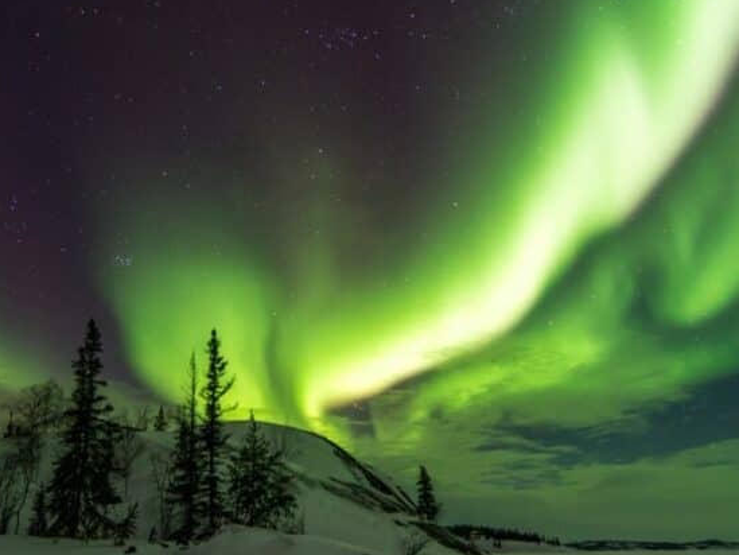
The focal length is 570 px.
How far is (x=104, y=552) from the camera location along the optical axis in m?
20.0

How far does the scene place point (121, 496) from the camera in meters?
39.8

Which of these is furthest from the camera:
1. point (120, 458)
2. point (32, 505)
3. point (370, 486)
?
point (370, 486)

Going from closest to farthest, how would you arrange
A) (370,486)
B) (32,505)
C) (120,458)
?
1. (32,505)
2. (120,458)
3. (370,486)

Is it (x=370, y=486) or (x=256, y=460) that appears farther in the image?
(x=370, y=486)

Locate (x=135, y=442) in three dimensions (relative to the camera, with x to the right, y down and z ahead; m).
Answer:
(-20.67, 14.78, 47.98)

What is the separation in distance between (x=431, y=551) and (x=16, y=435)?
3292cm

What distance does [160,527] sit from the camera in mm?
36523

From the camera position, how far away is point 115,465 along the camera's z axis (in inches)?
1551

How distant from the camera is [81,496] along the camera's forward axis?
106 ft

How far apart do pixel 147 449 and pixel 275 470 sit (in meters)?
12.2

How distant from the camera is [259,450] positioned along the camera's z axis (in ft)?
137

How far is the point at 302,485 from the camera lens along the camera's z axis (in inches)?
2038

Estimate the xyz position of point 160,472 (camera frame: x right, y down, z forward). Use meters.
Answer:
(-16.76, 15.78, 43.62)

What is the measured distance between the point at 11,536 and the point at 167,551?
11.3 meters

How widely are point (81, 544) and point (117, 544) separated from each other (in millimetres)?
1907

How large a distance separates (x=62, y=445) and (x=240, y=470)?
13835 millimetres

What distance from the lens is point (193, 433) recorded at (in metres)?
38.1

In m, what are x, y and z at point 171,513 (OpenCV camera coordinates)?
(-13.60, 16.32, 37.23)

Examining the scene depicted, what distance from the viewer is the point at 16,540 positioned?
971 inches

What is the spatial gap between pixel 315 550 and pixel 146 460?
35046 mm

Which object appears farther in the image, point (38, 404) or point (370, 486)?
point (370, 486)

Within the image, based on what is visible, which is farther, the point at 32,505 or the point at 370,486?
the point at 370,486
